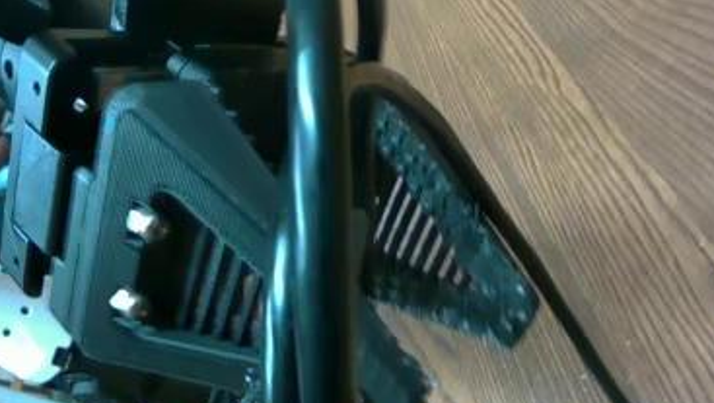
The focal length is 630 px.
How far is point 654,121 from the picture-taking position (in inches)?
15.47

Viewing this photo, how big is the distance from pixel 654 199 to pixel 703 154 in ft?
0.117

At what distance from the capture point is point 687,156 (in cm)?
36.8

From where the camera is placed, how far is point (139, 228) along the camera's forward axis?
0.123 meters

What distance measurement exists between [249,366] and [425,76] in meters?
0.486

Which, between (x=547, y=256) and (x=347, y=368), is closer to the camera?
(x=347, y=368)

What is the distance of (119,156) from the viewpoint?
119 mm

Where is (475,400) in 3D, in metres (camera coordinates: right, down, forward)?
(0.072, 0.122, 0.395)

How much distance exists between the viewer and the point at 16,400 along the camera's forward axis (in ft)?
5.854

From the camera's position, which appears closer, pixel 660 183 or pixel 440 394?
pixel 660 183

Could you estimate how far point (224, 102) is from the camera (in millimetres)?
141

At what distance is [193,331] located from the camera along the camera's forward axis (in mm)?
134

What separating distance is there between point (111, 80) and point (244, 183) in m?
0.044

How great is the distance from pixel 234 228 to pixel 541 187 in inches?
13.76

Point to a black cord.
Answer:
(306, 226)

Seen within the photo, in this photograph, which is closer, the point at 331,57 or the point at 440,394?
the point at 331,57

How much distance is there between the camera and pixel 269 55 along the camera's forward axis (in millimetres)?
161

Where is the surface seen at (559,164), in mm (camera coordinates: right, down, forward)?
(135, -25, 430)
